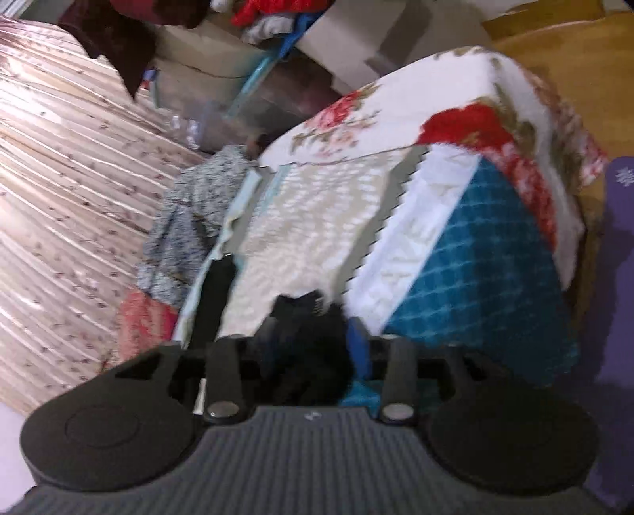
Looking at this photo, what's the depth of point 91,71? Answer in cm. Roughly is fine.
That's 102 centimeters.

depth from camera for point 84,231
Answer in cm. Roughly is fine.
Estimated at 117 centimeters.

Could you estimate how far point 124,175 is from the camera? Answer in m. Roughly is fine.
Roughly 1.22 meters.

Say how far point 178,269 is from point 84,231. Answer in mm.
Roughly 847 millimeters.

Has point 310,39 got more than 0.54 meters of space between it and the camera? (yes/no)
No

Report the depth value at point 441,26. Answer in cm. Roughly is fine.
Approximately 41 centimeters.

